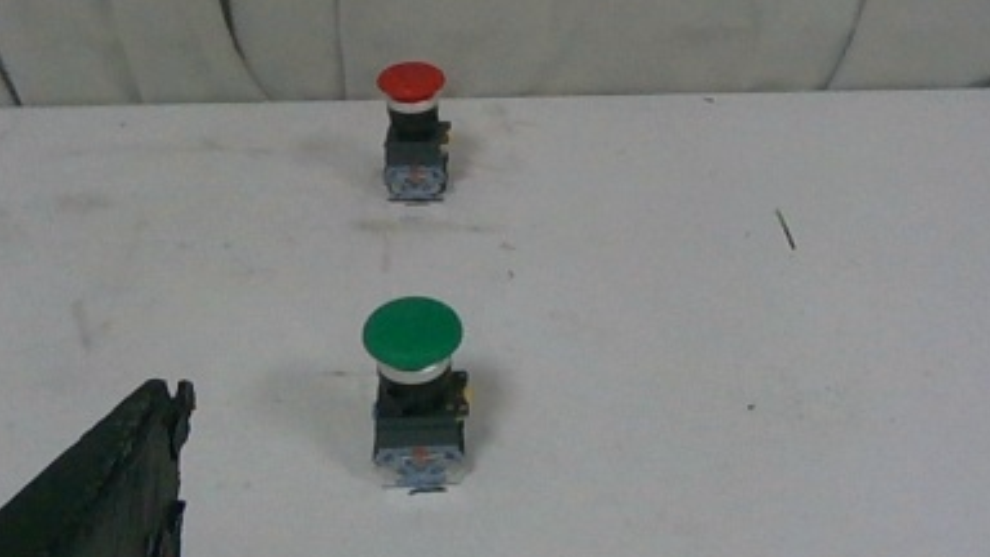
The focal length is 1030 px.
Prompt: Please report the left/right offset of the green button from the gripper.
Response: 33 millimeters left.

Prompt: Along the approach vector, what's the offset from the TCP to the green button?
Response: About 231 millimeters.

